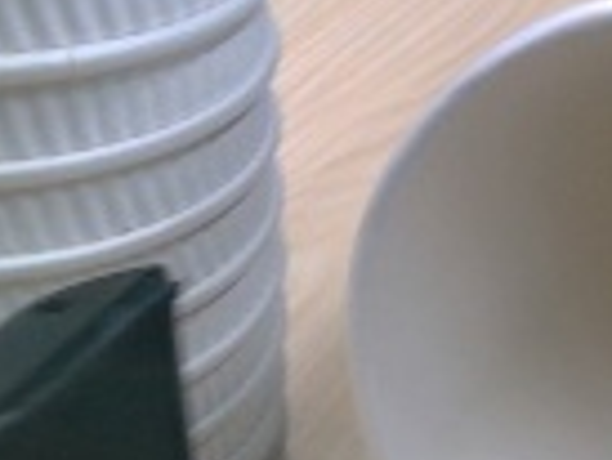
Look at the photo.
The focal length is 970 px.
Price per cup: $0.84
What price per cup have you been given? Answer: $0.84
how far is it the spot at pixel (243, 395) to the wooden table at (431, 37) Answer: 11.9 inches.
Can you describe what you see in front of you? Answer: A stack of white ribbed cups stands on the left, and a large, pale, round opening of a cup or bowl fills the right side. Between them is a light wood-grain surface. A dark, angular piece, likely part of the gripper, sticks into the lower left corner, and the view is rather blurry.
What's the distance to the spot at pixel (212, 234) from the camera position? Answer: 6.3 inches.
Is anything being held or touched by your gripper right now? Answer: Nothing that can be clearly seen
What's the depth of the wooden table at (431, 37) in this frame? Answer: 17.9 inches.
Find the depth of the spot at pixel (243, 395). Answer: 7.4 inches.
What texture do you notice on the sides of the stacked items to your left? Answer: They have fine vertical ribs, broken up by smooth raised rims.
